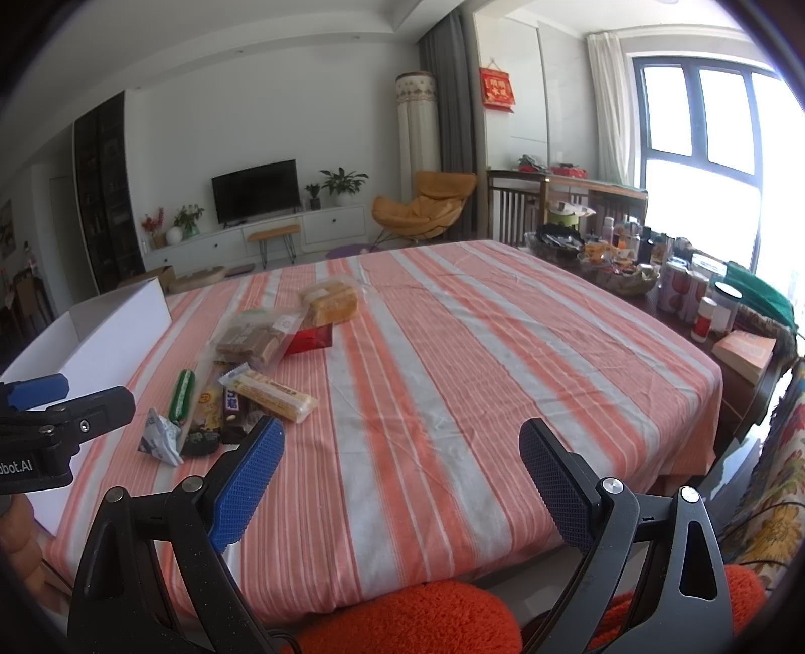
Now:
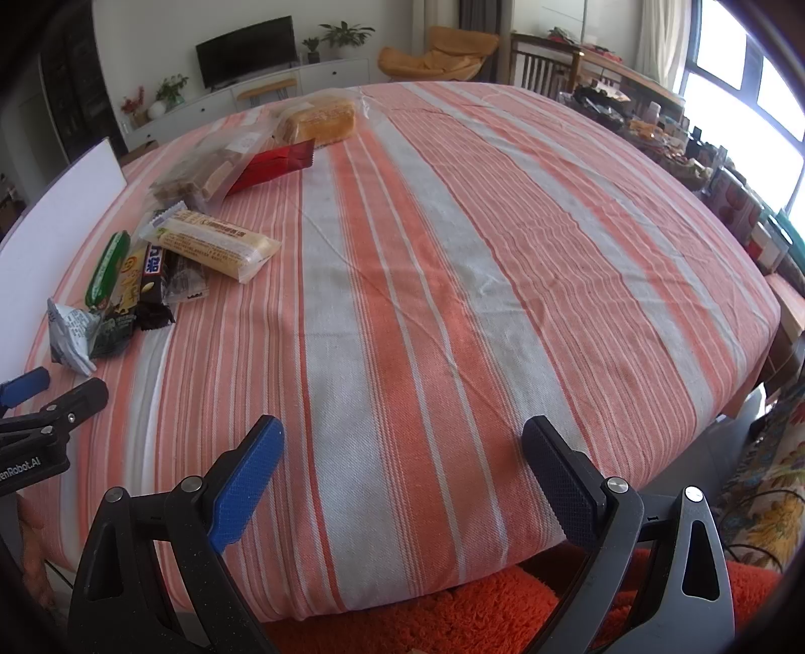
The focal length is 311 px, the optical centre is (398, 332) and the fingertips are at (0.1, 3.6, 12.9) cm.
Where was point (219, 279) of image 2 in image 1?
[278, 419]
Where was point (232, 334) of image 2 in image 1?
[293, 452]
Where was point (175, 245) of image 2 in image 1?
[250, 394]
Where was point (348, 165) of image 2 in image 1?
[355, 344]
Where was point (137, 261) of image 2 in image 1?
[212, 397]
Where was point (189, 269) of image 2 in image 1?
[259, 411]
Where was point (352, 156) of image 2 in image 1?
[357, 336]
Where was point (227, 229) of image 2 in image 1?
[284, 388]
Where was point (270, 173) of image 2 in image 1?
[302, 347]
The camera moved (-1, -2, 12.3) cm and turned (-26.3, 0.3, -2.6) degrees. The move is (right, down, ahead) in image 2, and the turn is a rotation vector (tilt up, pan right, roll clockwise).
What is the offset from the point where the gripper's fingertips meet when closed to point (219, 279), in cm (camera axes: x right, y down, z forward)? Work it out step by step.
Match in image 1: (278, 419)
Lens distortion: too large to triangulate
Depth by eye ≈ 16.6 cm
Right of the camera ≈ -10.9 cm
Down from the camera ≈ -3.2 cm
From the fingertips = (right, down, depth) − fingertips = (-10.9, -3.2, 16.6) − (0.1, 3.6, 12.9) = (-11.0, -6.8, 3.7) cm
Between the fingers? no
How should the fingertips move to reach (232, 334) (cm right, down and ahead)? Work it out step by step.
Match in image 1: (293, 452)
Lens distortion: noticeable, but triangulation still works here
With the camera's turn undone = (293, 452) rotated by (26.3, -0.3, 2.6) degrees = (296, 299)
Shift in x = 296 − 232 = 64 px
Pixels from centre = 296 − 398 = -102 px
Depth = (focal length × move right − pixels from centre × move ahead) ÷ shift = (311 × (-1) − (-102) × 12.3) ÷ 64 = (-311 − (-1254.6)) ÷ 64 = 943.6 ÷ 64 = 14.7 cm
Right of the camera ≈ -8.7 cm
Down from the camera ≈ 0.1 cm
From the fingertips = (right, down, depth) − fingertips = (-8.7, 0.1, 14.7) − (0.1, 3.6, 12.9) = (-8.8, -3.5, 1.8) cm
Between the fingers? no
